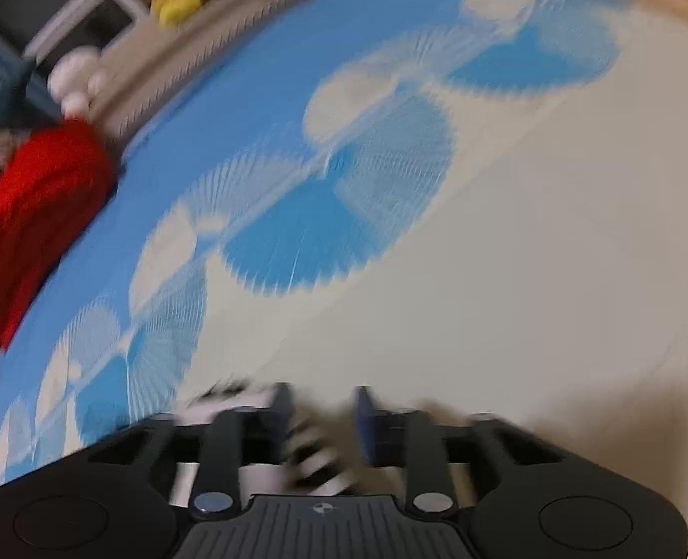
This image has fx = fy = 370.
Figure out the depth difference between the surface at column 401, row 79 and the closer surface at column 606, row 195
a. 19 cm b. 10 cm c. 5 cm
a

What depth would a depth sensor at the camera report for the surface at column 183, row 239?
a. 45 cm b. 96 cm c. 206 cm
a

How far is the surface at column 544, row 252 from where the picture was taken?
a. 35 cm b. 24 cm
b

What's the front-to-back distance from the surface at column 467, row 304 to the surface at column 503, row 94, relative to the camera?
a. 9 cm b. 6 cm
a

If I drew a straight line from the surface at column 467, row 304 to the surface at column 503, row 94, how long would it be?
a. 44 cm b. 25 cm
b

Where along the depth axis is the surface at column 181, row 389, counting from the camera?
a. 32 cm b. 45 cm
a

